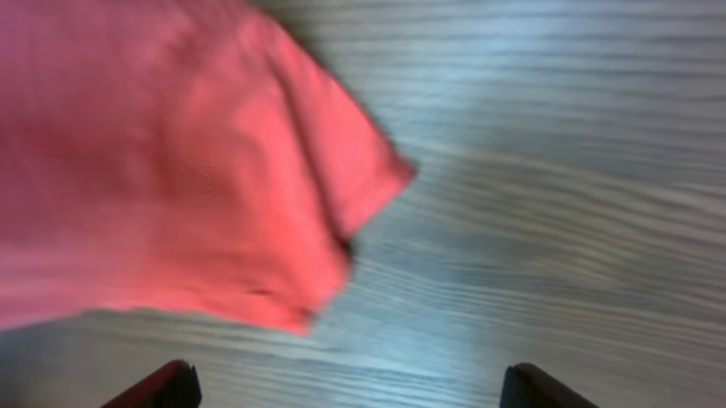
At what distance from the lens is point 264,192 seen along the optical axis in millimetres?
320

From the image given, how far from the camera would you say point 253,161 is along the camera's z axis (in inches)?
12.45

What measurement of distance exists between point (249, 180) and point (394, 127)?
108 mm

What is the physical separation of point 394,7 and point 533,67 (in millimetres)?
90

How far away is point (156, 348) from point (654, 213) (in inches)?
15.34

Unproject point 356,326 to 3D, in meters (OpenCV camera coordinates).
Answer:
(-0.005, 0.091, 0.336)

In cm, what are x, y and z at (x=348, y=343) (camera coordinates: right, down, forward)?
(-1.1, 10.5, 34.1)

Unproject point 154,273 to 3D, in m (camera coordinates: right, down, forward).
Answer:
(-0.158, 0.053, 0.341)

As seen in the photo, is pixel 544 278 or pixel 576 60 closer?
pixel 576 60

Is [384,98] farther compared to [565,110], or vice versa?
[384,98]

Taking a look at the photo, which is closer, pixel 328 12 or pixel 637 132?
pixel 637 132

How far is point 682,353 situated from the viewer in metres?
0.28

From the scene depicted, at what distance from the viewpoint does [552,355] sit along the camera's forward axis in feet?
1.00

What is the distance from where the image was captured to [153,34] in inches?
11.94

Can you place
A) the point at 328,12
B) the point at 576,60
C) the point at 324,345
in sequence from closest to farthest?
the point at 576,60, the point at 328,12, the point at 324,345

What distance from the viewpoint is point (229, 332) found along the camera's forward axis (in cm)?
36.6

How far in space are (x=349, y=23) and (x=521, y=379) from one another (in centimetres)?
25.4

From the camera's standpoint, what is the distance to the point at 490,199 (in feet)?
0.96

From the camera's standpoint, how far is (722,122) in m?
0.25

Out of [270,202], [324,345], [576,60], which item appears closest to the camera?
[576,60]

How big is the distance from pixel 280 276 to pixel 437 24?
0.20 m

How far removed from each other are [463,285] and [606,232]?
93 mm

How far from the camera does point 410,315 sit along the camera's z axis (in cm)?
32.4
